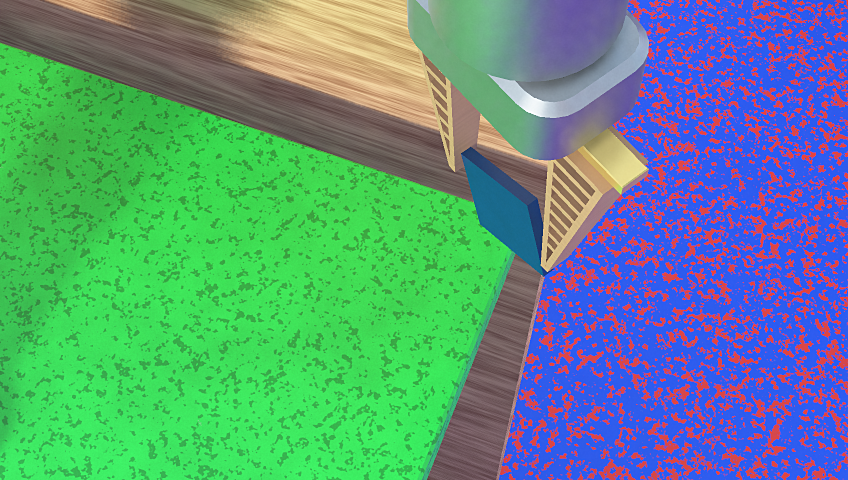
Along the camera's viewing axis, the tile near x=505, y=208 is sixty-six centimetres out.
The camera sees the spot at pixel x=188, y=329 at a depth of seventy-seven centimetres.
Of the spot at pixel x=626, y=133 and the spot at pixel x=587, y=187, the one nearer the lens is the spot at pixel x=587, y=187.
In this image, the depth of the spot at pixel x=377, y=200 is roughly eighty-one centimetres.
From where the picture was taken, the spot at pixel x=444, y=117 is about sixty-four centimetres away.
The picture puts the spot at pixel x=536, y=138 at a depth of fifty-two centimetres.
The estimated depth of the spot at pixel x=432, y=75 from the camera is sixty-two centimetres.
